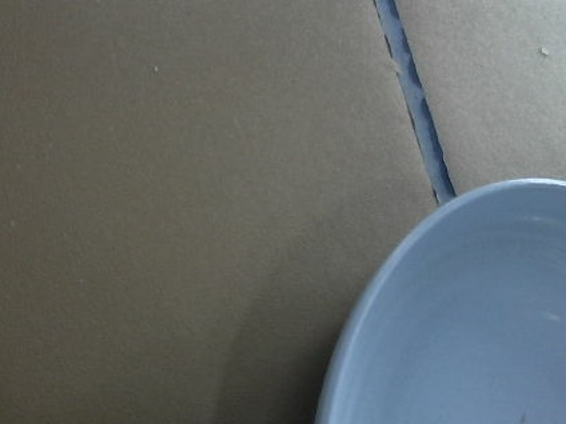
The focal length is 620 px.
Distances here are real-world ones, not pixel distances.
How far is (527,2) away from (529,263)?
4.96 inches

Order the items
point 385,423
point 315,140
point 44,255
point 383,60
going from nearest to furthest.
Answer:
1. point 44,255
2. point 385,423
3. point 315,140
4. point 383,60

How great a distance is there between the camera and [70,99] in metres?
0.176

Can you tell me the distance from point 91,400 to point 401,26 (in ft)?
0.569

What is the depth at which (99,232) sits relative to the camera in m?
0.170

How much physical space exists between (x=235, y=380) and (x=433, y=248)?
73 millimetres

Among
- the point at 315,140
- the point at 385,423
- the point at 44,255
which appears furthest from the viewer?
the point at 315,140

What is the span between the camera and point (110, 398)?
0.162 metres

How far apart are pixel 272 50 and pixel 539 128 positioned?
121 millimetres

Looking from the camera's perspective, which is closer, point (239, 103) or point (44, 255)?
point (44, 255)

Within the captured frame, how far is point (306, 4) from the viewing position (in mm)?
222

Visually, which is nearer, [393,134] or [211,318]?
[211,318]

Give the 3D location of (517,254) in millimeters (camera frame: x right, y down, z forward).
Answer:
(82, 15, 223)

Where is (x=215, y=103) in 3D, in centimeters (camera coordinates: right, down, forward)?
(-2.2, -3.5, 19.6)

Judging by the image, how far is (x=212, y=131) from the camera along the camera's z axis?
19.3 cm

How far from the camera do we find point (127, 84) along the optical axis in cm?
18.4

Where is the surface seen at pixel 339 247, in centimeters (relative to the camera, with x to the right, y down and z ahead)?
(1.8, 1.1, 20.3)

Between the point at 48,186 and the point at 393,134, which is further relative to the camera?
the point at 393,134

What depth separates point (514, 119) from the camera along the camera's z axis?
0.254 m

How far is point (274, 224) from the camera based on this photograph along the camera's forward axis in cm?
19.5

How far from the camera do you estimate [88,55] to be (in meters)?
0.181

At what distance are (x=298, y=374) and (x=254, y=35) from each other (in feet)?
0.365
